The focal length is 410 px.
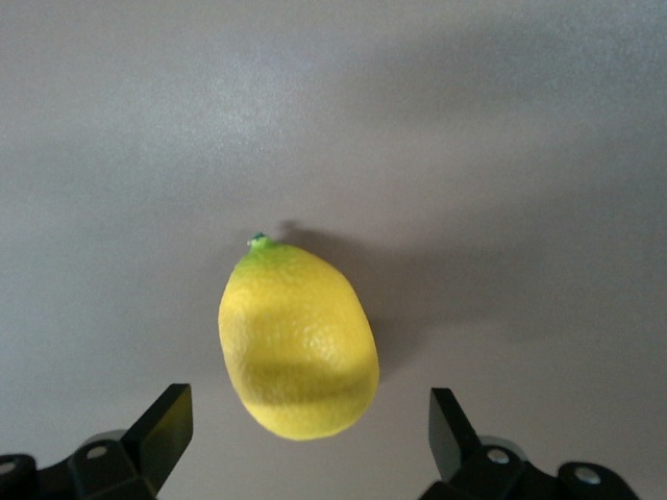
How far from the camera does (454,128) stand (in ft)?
0.551

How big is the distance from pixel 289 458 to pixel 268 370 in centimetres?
12.3

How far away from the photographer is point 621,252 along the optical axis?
178 mm

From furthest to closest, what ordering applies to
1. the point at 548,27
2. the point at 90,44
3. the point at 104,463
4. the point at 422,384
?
1. the point at 422,384
2. the point at 90,44
3. the point at 548,27
4. the point at 104,463

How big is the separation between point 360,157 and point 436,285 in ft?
0.232

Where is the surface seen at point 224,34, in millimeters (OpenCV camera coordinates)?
(-46, -91, 166)

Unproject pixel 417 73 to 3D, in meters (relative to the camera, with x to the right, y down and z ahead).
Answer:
(0.033, -0.073, 0.162)

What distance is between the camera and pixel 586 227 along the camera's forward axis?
0.176 metres

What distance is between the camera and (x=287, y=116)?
17.4 centimetres

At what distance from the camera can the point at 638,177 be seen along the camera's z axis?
0.166 m

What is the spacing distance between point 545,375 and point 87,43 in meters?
0.265

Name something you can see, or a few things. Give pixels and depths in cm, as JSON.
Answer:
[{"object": "yellow lemon", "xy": [297, 338], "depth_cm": 14.9}]

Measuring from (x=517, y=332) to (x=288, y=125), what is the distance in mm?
147

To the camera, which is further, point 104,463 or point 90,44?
point 90,44

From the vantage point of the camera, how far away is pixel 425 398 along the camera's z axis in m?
0.217

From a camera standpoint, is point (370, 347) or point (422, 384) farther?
point (422, 384)

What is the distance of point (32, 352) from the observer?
23.9 cm

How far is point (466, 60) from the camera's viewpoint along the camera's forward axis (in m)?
0.159
